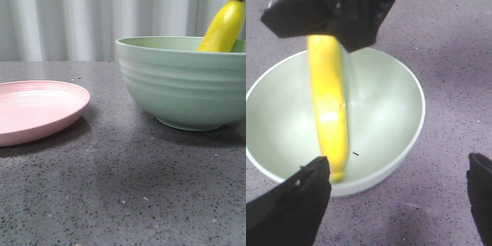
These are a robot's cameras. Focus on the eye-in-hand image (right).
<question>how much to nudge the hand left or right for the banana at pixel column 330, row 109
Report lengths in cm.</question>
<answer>7.9 centimetres left</answer>
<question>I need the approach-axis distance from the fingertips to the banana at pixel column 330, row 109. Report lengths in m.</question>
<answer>Around 0.191 metres</answer>
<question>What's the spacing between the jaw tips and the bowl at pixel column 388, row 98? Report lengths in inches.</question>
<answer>Around 9.4 inches</answer>
